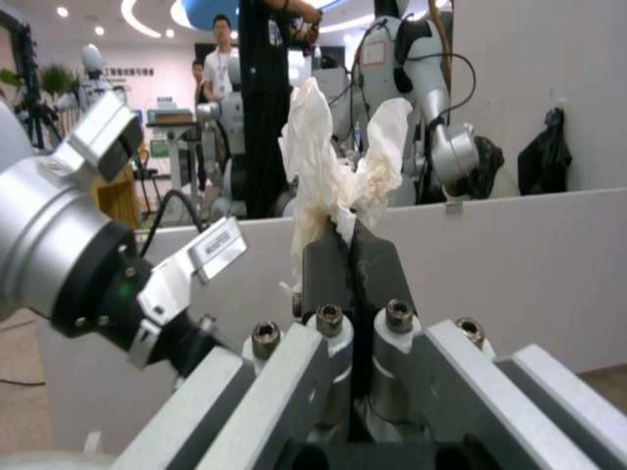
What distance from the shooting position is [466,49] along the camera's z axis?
1881 millimetres

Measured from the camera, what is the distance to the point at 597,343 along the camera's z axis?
0.902m

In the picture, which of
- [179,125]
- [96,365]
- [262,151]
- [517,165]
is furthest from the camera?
[179,125]

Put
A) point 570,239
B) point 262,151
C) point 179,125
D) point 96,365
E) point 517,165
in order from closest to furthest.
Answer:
point 96,365 → point 570,239 → point 517,165 → point 262,151 → point 179,125

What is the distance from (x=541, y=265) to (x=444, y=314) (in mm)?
291

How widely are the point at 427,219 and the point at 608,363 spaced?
68.0 centimetres

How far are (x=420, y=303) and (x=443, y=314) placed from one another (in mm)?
69

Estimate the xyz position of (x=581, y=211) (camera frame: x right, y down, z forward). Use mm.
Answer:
(706, -47, 834)

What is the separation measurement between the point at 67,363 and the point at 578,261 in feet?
4.052

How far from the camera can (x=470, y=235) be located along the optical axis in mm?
782

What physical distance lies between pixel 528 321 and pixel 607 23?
99.3cm

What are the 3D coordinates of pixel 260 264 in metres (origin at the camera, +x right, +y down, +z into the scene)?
(-0.116, 0.048, 0.695)

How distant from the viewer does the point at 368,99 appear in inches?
45.14

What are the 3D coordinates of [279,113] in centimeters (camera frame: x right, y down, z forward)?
(-21.9, -58.2, 202.6)

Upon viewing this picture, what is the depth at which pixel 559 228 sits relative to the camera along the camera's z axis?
0.829 metres

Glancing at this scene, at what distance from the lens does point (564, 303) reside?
0.863 m

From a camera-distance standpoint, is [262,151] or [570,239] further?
[262,151]

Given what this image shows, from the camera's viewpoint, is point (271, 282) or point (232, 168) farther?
point (232, 168)

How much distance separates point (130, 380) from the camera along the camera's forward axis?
0.659 metres

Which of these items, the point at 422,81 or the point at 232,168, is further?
the point at 232,168

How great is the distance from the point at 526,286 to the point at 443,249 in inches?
10.33

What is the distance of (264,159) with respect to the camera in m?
2.058

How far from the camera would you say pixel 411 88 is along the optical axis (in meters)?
1.070
